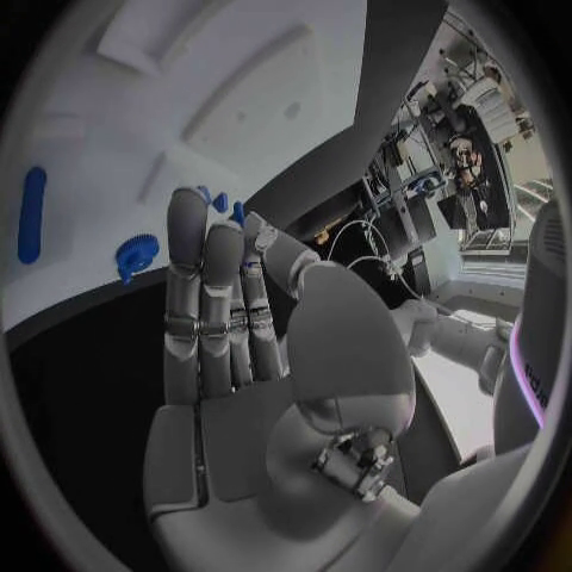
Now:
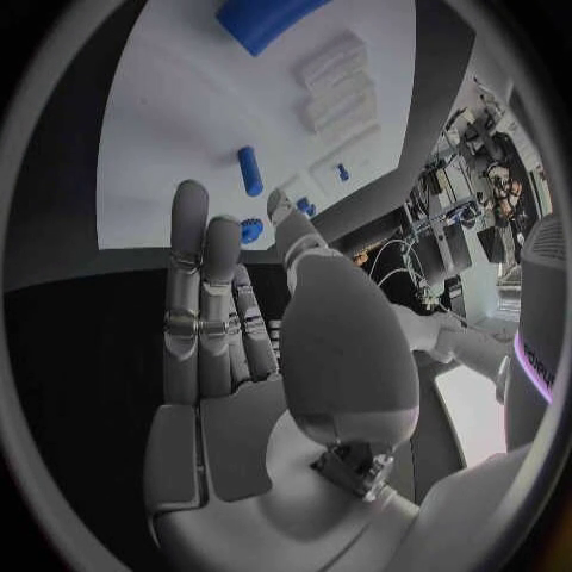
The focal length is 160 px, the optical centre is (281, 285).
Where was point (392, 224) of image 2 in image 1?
[352, 199]
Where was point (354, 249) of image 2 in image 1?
[314, 228]
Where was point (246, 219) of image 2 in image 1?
[130, 241]
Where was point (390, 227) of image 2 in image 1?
[349, 201]
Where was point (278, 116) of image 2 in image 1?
out of view
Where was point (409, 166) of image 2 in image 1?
[370, 125]
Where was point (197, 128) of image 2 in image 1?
out of view
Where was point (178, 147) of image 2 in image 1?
out of view
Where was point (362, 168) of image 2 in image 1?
[294, 124]
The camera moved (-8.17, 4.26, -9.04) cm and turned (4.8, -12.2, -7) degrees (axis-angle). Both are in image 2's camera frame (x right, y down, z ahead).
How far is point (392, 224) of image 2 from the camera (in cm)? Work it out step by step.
Same point in image 1: (352, 199)
Lens distortion: too large to triangulate
Estimated depth ≈ 115.7 cm
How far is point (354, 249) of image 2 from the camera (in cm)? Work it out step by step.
Same point in image 1: (314, 228)
Lens distortion: too large to triangulate
Estimated depth ≈ 135.8 cm
